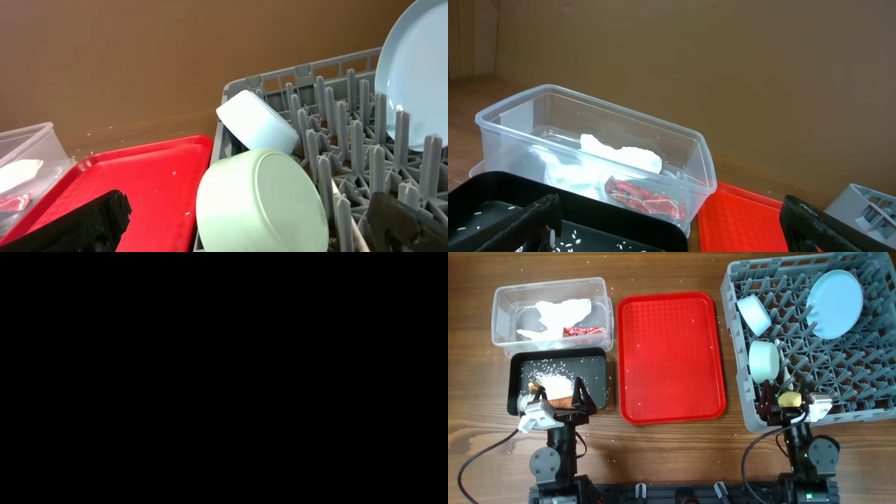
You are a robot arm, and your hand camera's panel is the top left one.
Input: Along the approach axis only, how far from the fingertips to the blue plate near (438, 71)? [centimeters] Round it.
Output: 22 cm
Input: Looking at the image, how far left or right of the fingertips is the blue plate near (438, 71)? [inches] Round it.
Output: right by 9 in
